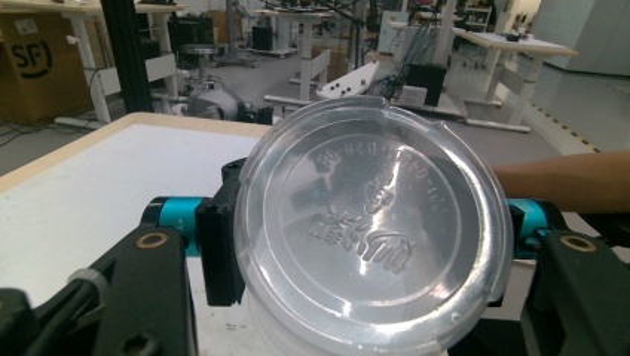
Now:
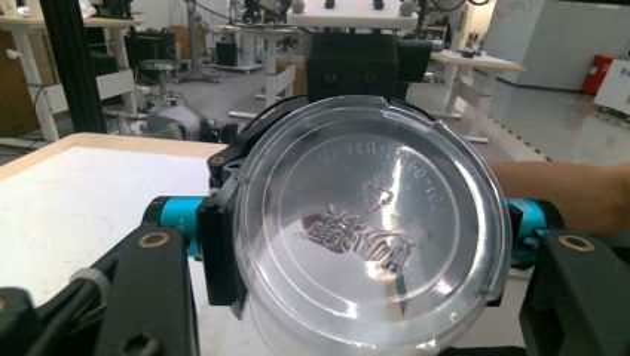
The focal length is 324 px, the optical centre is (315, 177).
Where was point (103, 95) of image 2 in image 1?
[149, 79]
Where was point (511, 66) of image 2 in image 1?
[561, 49]
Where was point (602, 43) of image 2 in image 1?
out of view
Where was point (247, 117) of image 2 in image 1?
[281, 101]
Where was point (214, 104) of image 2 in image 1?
[250, 88]
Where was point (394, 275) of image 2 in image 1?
moved
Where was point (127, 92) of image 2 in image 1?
[169, 76]
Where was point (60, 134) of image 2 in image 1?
[111, 114]
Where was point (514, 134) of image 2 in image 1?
[560, 123]
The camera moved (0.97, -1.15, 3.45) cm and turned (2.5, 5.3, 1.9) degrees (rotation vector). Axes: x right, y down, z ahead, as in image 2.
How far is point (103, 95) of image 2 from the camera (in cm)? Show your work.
Match in image 1: (149, 79)
Lens distortion: small
With the camera's turn undone = (149, 79) rotated by (-2.5, -5.3, -1.9) degrees = (108, 96)
Shift in x = 108 - 103 = 5 px, too small to triangulate
Depth ≈ 211.3 cm
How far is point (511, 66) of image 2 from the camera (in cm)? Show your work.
Match in image 1: (561, 49)
Lens distortion: small
With the camera's turn undone = (561, 49) rotated by (-2.5, -5.3, -1.9) degrees = (510, 65)
Shift in x = 510 - 511 = -1 px, too small to triangulate
Depth ≈ 263.9 cm
